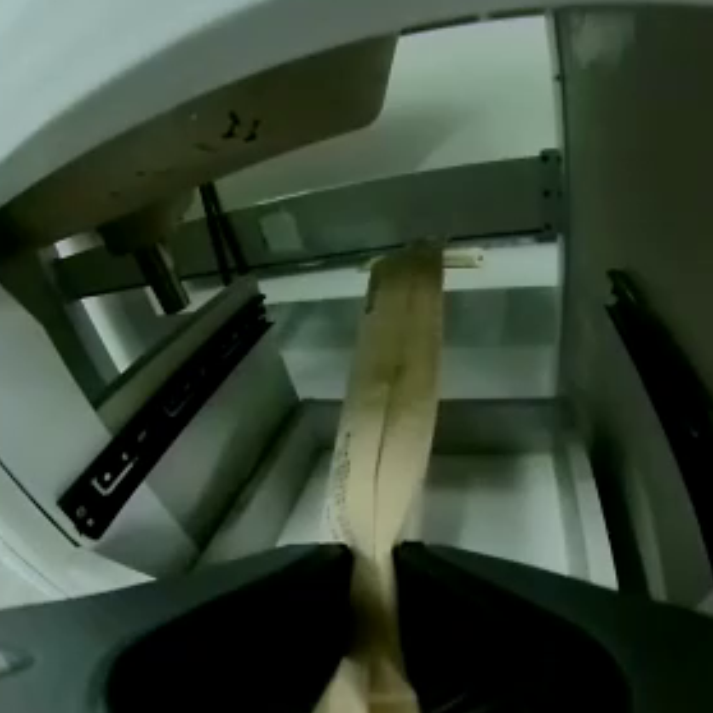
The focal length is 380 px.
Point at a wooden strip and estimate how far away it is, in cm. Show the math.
Position in the image: (392, 392)
Edge pixels: (330, 491), (417, 495)
Apparent span = √((417 − 330)² + (495 − 491)²) = 87 px
Real span ≈ 2.6 cm
Depth = focal length × real span ÷ apparent span = 380 × 2.6 ÷ 87 = 11.4 cm
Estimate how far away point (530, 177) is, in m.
0.377
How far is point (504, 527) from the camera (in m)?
0.287
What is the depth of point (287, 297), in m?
0.572
